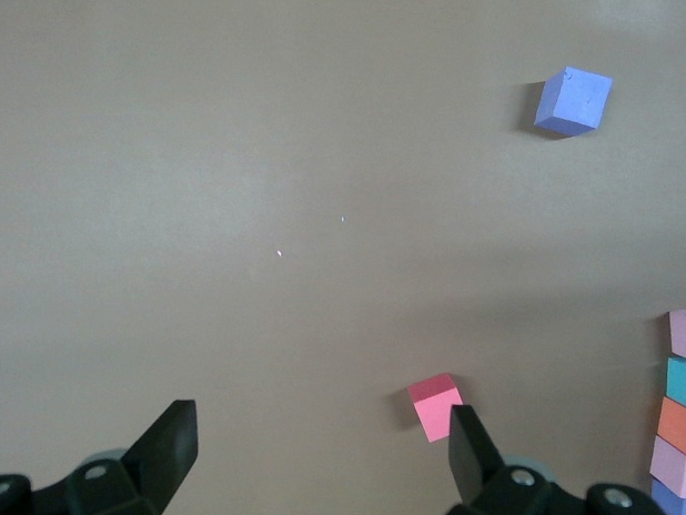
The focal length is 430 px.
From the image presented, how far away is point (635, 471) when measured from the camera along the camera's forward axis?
62.8 cm

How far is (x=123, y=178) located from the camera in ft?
1.961

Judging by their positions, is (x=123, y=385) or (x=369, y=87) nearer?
(x=369, y=87)

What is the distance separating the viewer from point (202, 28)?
579 millimetres

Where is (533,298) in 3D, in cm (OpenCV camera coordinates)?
(27.2, 5.8, 60.6)

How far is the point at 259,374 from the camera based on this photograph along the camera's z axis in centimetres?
62.0

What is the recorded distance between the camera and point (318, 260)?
605 mm

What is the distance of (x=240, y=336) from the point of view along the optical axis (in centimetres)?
61.5

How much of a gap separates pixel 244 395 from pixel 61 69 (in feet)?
1.686

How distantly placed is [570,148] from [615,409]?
1.268 ft

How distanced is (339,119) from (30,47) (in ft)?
1.388

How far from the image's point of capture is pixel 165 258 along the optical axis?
23.88 inches

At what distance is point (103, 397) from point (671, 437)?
0.820 m

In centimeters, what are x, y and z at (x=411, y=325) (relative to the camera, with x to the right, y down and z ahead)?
(9.7, 9.7, 61.1)

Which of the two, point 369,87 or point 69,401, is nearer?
point 369,87

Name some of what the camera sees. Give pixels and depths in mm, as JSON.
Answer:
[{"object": "pink-red block", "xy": [435, 405], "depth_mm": 560}]

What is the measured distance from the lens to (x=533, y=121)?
585mm
